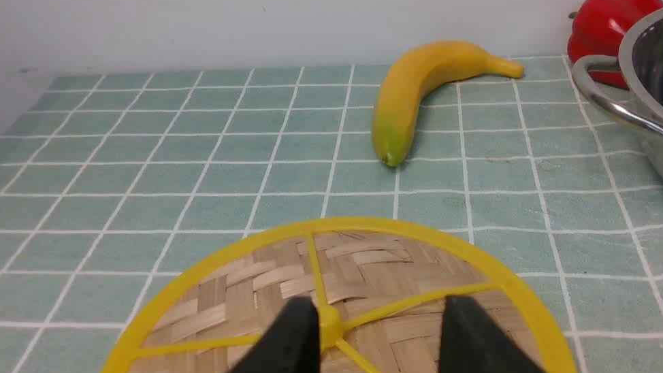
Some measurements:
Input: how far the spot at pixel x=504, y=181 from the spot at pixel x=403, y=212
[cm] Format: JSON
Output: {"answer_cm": 7.3}
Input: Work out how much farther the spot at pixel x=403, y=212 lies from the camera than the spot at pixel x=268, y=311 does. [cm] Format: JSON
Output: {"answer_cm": 8.3}
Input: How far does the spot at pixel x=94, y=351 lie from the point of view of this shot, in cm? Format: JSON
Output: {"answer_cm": 32.1}
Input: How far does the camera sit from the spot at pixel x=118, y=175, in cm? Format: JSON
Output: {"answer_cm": 44.9}
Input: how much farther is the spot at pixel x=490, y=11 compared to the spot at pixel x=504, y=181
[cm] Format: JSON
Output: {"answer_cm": 12.5}
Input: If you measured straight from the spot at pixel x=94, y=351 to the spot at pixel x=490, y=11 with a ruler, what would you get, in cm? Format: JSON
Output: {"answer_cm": 40.4}
